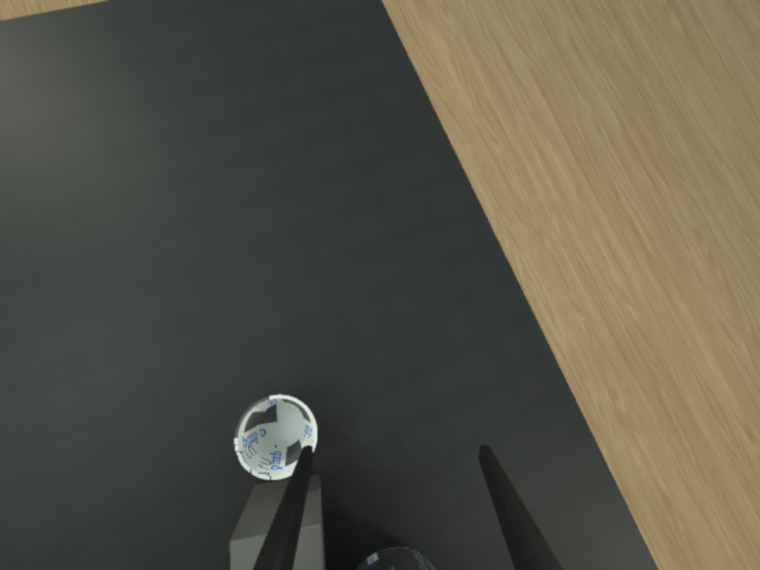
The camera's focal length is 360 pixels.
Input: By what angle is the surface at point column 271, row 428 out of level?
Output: About 0 deg.
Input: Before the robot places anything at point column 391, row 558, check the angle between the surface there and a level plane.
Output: About 90 deg.
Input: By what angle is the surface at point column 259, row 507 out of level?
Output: About 90 deg.
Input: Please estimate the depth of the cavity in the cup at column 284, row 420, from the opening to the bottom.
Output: About 34 millimetres.
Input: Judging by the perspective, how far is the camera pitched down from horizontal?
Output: About 76 deg.
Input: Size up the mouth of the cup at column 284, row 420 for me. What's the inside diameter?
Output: About 46 millimetres.
